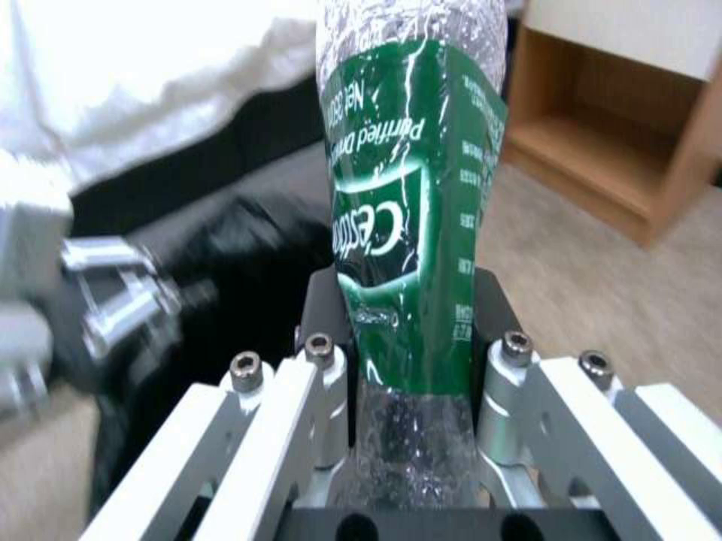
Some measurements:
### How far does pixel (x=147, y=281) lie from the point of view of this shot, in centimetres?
25.8 cm or so.

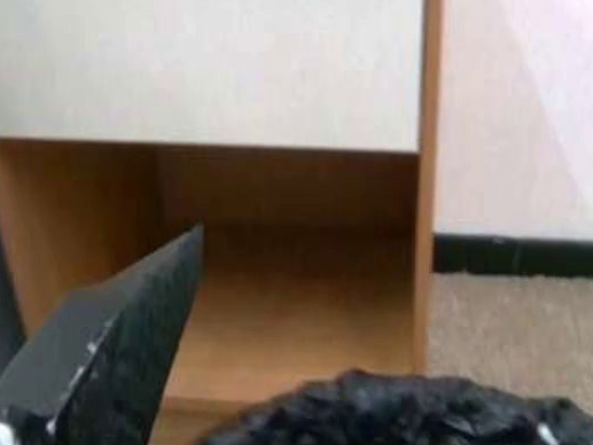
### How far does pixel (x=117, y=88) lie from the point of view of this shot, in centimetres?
47.3 cm or so.

